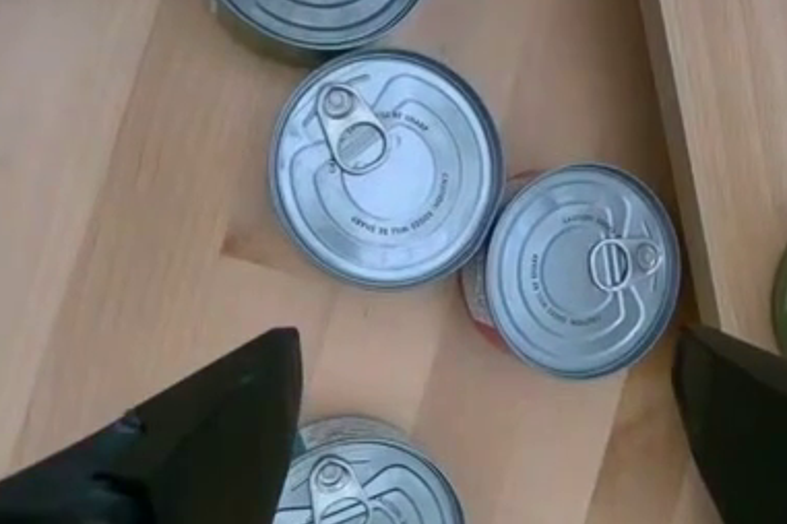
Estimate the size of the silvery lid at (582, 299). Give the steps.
Real span ≈ 8.5 cm
Edges: (582, 166), (582, 376)
Span in the image = 376 − 166 = 210 px
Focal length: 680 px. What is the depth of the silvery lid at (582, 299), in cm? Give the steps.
Depth = focal length × real span / span in the image = 680 × 8.5 / 210 = 27.5 cm
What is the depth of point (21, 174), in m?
0.239
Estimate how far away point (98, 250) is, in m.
0.247
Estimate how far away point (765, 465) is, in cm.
8.3
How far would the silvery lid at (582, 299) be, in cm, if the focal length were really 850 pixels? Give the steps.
Depth = focal length × real span / span in the image = 850 × 8.5 / 210 = 34.4 cm
